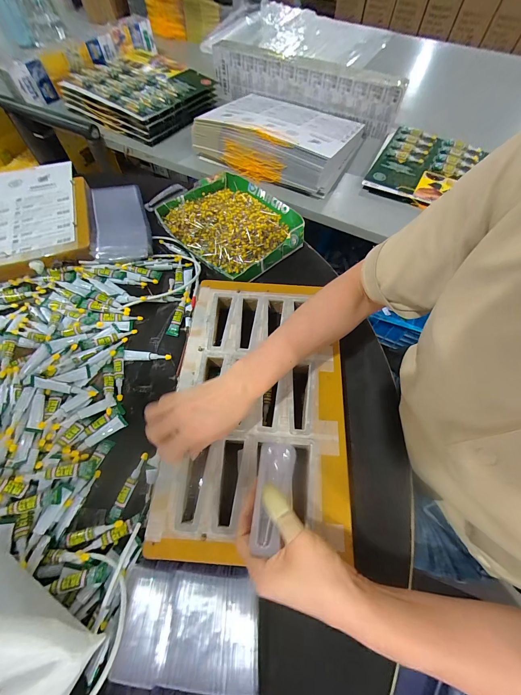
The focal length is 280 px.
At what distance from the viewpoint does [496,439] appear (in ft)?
0.617

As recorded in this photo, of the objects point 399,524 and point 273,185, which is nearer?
point 399,524

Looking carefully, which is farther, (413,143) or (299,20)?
(299,20)

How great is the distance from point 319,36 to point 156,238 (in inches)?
57.40

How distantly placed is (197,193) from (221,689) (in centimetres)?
73.9

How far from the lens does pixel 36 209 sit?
0.537m

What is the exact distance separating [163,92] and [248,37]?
0.811 metres

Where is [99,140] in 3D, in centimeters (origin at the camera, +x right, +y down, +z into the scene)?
(-41.2, -53.0, 71.9)

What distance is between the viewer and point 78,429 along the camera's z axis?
377 mm

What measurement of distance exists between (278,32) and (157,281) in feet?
4.741

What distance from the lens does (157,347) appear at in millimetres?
453

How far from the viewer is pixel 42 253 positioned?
0.492 m

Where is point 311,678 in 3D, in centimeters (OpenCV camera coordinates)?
(5.7, 37.4, 31.8)

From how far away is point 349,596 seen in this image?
216 mm

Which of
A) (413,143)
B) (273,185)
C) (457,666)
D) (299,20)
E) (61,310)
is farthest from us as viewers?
(299,20)

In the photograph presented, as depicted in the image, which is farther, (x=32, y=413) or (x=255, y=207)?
(x=255, y=207)

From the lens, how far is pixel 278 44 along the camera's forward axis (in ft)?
3.980

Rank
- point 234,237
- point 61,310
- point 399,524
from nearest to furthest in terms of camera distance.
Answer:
1. point 399,524
2. point 61,310
3. point 234,237

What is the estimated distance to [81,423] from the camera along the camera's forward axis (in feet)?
1.250

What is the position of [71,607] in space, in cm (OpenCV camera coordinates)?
(-19.4, 26.8, 28.9)

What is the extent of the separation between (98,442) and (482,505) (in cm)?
42.1

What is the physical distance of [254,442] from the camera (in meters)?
0.353

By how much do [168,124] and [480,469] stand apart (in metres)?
0.910
